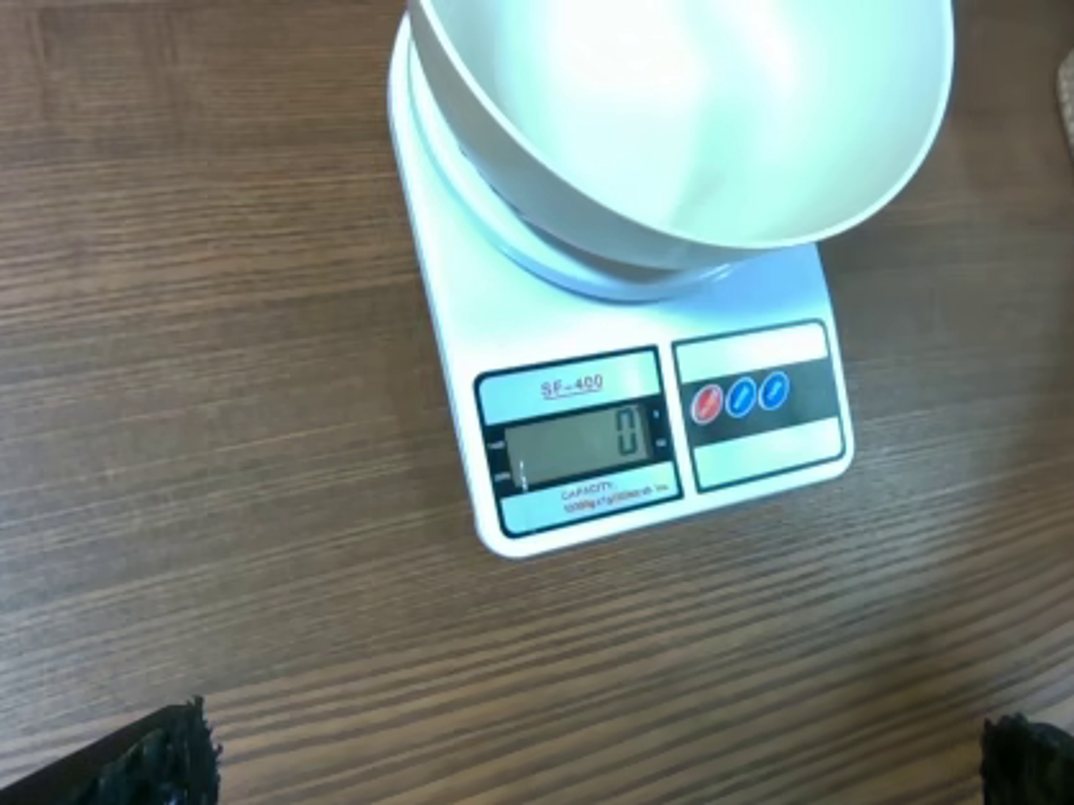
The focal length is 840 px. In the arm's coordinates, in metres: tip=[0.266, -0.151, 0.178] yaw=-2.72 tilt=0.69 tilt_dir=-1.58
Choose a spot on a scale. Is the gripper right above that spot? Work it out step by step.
Scale: at (649, 380)
Going straight down, the gripper lands at: (422, 654)
Error right in the picture ≈ 0.072 m
Error up in the picture ≈ 0.094 m
Picture right, in the arm's axes = (cos(yaw), sin(yaw)) = (cos(-2.72), sin(-2.72)) = (-0.912, -0.409)
Picture up, in the arm's axes = (-sin(yaw), cos(yaw)) = (0.409, -0.912)
Move = error right × picture right + error up × picture up = 0.072 × (-0.912, -0.409) + 0.094 × (0.409, -0.912) = (-0.027, -0.115) m
New position = tip + move = (0.266, -0.151) + (-0.027, -0.115) = (0.239, -0.266) m
Length of the move = √((-0.027)² + (-0.115)²) = 0.118 m
Lined up (within 0.02 m)? 0.118 ≥ 0.02, so no
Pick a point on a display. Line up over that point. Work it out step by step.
Display: at (598, 439)
Going straight down, the gripper lands at: (422, 654)
Error right in the picture ≈ 0.053 m
Error up in the picture ≈ 0.073 m
Picture right, in the arm's axes = (cos(yaw), sin(yaw)) = (cos(-2.72), sin(-2.72)) = (-0.912, -0.409)
Picture up, in the arm's axes = (-sin(yaw), cos(yaw)) = (0.409, -0.912)
Move = error right × picture right + error up × picture up = 0.053 × (-0.912, -0.409) + 0.073 × (0.409, -0.912) = (-0.018, -0.088) m
New position = tip + move = (0.266, -0.151) + (-0.018, -0.088) = (0.248, -0.239) m
Length of the move = √((-0.018)² + (-0.088)²) = 0.090 m
Lined up to begin with (within 0.02 m)? 0.090 ≥ 0.02, so no
